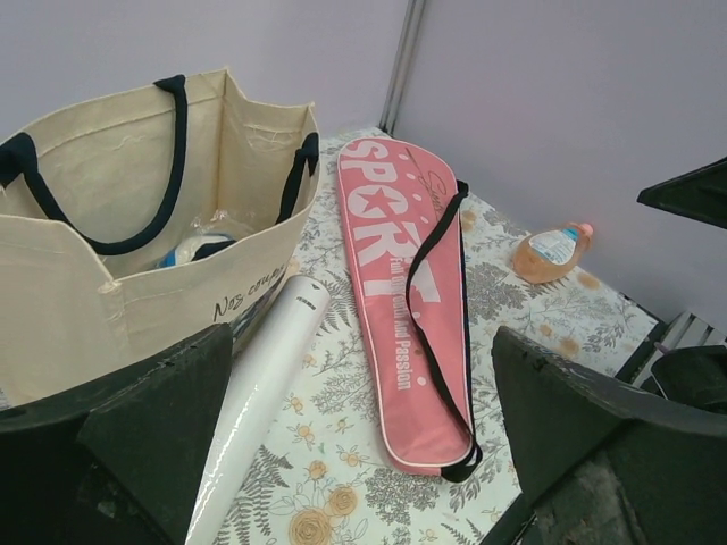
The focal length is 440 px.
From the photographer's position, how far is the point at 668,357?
0.491 metres

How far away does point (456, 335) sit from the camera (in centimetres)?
57.4

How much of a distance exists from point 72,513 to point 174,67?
726 millimetres

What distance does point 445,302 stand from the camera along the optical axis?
24.16 inches

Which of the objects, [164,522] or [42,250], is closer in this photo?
[164,522]

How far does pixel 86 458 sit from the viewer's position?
0.238 ft

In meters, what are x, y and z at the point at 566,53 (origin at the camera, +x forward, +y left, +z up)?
(0.744, -0.341, 0.378)

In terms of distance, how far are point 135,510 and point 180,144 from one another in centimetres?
44.1

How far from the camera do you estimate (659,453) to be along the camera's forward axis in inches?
2.48

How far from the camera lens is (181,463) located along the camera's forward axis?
0.109 metres

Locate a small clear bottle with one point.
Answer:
(551,252)

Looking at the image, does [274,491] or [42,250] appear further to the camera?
[274,491]

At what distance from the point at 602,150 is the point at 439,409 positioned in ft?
1.853

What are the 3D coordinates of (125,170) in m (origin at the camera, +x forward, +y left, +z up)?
(0.438, 0.239, 0.106)

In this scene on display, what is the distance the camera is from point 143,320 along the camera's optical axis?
29.1 centimetres

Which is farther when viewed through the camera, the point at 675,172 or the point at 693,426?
the point at 675,172

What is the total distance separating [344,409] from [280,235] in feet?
0.801

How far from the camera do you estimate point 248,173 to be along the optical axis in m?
0.521
